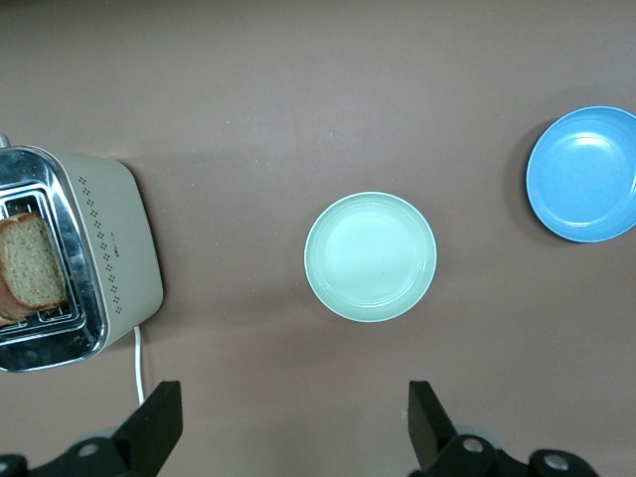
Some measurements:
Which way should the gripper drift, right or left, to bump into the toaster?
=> Left
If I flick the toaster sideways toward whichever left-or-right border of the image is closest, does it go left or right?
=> Left
